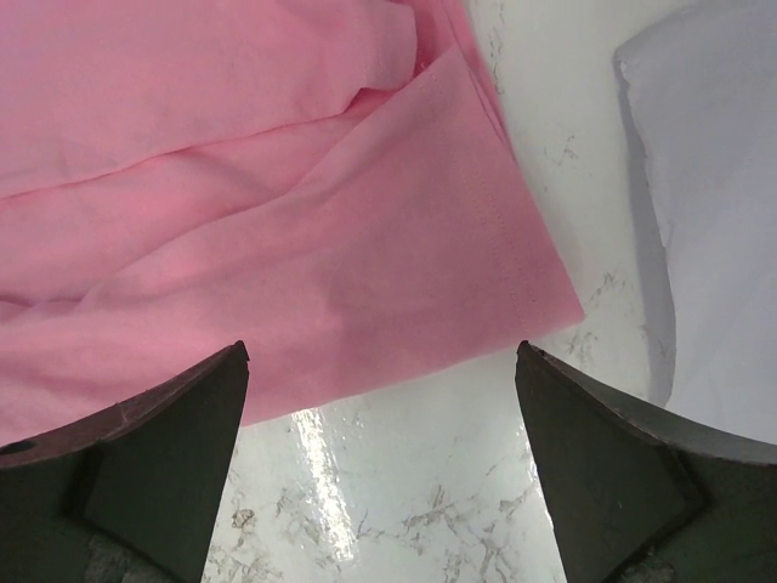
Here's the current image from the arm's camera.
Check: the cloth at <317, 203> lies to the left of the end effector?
yes
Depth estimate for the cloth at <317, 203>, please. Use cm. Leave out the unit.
20.8
